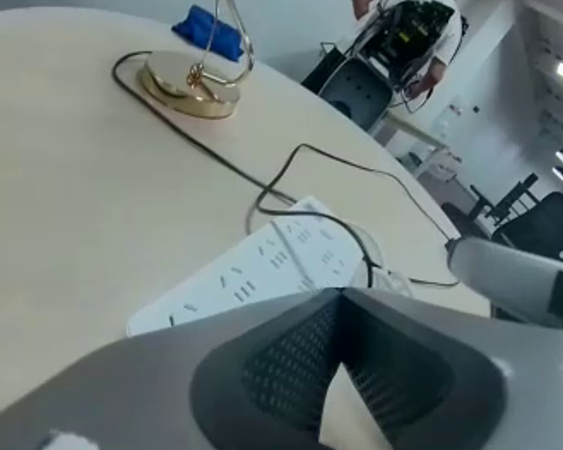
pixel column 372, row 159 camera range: 53 cm
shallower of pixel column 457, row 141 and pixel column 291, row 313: pixel column 291, row 313
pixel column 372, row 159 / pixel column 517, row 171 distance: 458 cm
